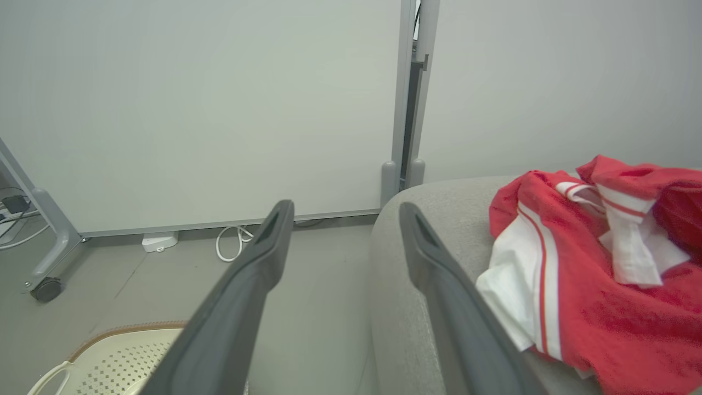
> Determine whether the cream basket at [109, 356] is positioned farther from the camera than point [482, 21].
no
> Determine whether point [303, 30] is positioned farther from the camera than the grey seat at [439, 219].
yes
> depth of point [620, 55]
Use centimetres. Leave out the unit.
58.9
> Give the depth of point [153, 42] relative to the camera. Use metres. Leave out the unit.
0.519
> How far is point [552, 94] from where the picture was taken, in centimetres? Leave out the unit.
64.2
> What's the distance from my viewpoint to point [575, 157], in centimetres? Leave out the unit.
75.7
